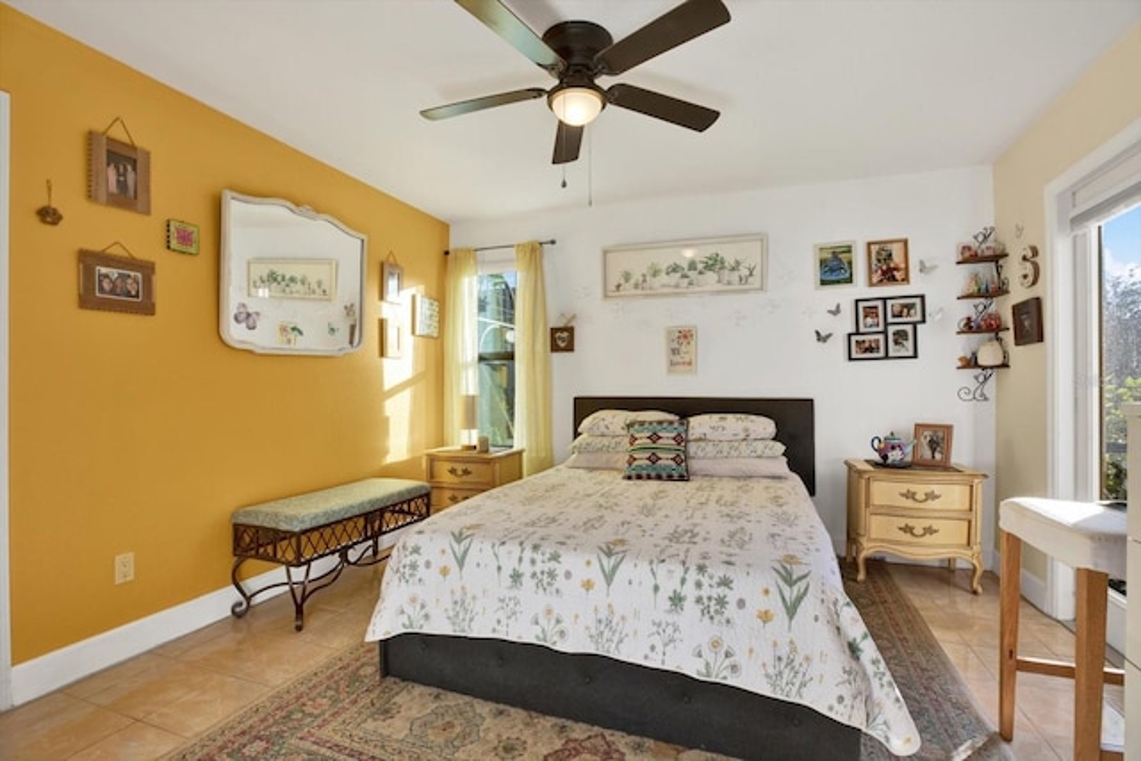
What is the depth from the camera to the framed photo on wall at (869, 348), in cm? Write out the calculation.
Edges: (847, 346), (886, 346)
Physical size across the view ≈ 25.9 cm
Size in the image = 886 − 847 = 39 px
Focal length ≈ 530 px
Distance = focal length × physical size ÷ size in the image = 530 × 25.9 ÷ 39 = 352.0 cm
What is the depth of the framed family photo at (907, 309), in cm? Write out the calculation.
Edges: (885, 309), (925, 309)
Physical size across the view ≈ 25.9 cm
Size in the image = 925 − 885 = 40 px
Distance = focal length × physical size ÷ size in the image = 530 × 25.9 ÷ 40 = 343.2 cm
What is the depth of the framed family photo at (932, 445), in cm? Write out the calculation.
Edges: (932, 423), (932, 466)
Physical size across the view ≈ 27.0 cm
Size in the image = 466 − 423 = 43 px
Distance = focal length × physical size ÷ size in the image = 530 × 27.0 ÷ 43 = 332.8 cm
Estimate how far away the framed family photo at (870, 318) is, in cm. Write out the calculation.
Edges: (870, 298), (870, 333)
Physical size across the view ≈ 23.1 cm
Size in the image = 333 − 298 = 35 px
Distance = focal length × physical size ÷ size in the image = 530 × 23.1 ÷ 35 = 349.8 cm
